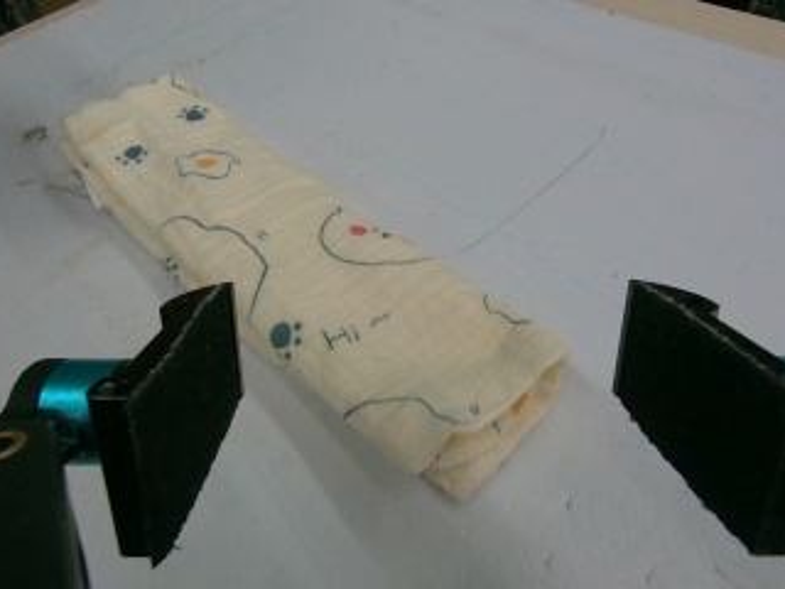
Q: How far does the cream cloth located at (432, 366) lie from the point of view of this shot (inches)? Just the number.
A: 7.1
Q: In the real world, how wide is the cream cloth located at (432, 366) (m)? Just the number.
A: 0.074
